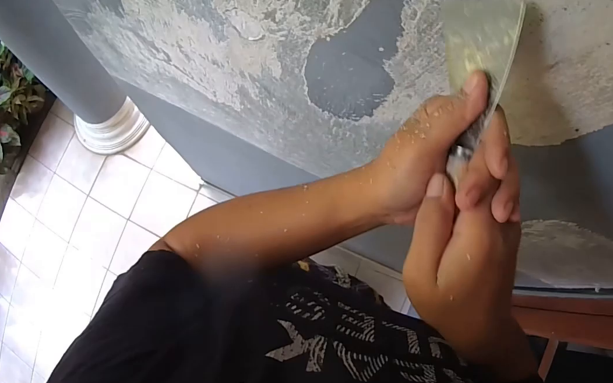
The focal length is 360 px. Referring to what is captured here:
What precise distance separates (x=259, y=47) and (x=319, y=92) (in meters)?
0.086

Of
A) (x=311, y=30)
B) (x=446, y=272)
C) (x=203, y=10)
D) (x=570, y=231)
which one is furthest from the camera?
(x=570, y=231)

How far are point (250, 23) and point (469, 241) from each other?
10.60 inches

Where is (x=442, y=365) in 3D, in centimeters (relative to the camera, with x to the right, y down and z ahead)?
(9.8, 13.3, 23.2)

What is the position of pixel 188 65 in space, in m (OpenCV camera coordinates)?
(-0.168, -0.173, 0.463)

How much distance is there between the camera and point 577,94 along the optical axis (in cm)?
19.8

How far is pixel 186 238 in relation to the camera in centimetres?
32.0

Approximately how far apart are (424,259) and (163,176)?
172.5 centimetres

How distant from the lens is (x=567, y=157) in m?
0.264

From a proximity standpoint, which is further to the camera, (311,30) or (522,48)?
(311,30)

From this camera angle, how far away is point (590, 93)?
18.8 centimetres

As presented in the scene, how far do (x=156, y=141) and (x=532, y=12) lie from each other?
1.851 m

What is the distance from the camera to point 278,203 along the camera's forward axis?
0.954 feet

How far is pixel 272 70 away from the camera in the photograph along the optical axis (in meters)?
0.383

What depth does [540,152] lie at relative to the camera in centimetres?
28.3

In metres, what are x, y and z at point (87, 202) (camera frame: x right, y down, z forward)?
(-1.177, 0.081, 1.666)

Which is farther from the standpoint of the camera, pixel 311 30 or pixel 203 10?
pixel 203 10

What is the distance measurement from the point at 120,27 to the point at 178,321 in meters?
0.425

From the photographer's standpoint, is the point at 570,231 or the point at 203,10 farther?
the point at 570,231

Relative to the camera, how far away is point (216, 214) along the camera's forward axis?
0.322m

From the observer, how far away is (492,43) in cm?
16.9

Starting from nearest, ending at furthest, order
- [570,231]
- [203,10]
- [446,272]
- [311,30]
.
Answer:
[446,272] < [311,30] < [203,10] < [570,231]

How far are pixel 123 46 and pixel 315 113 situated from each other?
349 mm
